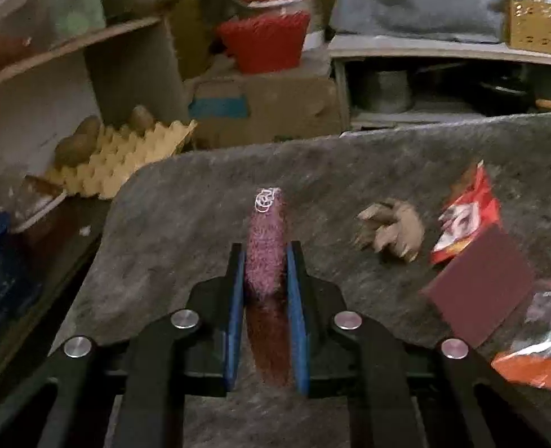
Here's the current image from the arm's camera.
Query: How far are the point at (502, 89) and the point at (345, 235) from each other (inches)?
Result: 28.8
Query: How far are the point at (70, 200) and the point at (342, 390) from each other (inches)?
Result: 26.9
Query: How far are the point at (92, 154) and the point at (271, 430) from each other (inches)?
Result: 27.6
